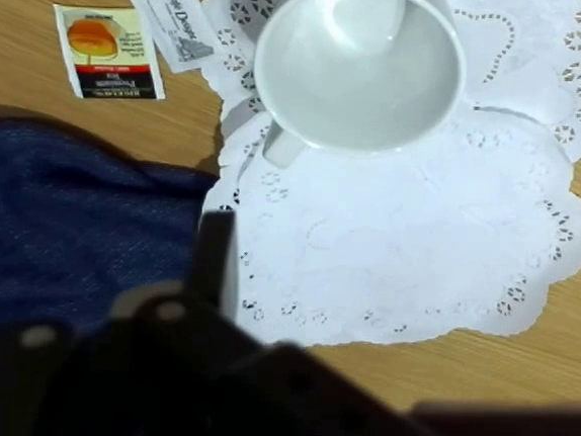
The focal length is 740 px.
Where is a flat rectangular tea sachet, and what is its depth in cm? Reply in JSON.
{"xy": [107, 55], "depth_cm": 44.6}
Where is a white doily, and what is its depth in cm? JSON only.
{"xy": [412, 243], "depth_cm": 51.4}
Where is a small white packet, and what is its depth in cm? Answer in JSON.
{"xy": [173, 25], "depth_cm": 42.7}
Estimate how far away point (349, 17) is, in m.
0.40
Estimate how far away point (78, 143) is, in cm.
47.3
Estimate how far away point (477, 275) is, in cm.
52.8
